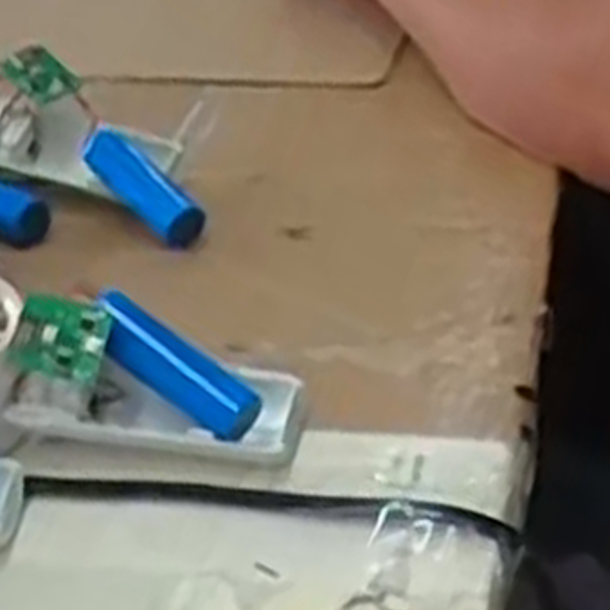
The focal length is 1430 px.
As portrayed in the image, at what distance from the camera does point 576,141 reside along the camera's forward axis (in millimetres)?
668

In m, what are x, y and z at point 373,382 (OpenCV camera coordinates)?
(0.027, 0.031, 0.565)

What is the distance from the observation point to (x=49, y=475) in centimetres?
52.4

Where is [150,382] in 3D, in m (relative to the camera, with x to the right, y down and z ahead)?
(-0.056, 0.028, 0.524)

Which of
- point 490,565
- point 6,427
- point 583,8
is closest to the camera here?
point 490,565

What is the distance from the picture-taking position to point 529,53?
2.310 feet

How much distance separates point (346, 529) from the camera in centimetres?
48.0

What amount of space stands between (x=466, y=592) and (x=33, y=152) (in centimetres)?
34.6

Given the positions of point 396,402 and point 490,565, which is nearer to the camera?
point 490,565

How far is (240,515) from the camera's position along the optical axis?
49.5 centimetres

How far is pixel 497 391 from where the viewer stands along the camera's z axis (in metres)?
0.542

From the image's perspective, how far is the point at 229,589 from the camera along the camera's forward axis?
0.468 m

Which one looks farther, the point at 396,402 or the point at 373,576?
the point at 396,402

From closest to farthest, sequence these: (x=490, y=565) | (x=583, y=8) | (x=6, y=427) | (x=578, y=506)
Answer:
1. (x=490, y=565)
2. (x=6, y=427)
3. (x=583, y=8)
4. (x=578, y=506)

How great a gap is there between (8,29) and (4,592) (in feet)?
2.072

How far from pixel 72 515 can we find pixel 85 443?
2.9 cm

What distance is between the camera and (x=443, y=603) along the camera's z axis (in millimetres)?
449

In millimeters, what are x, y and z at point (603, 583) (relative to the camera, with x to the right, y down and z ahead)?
(297, 277, 1414)

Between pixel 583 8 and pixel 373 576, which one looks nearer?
pixel 373 576

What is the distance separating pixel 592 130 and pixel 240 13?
32.5 centimetres

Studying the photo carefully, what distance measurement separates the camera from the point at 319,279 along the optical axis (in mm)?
612

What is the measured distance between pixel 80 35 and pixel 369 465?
590 millimetres
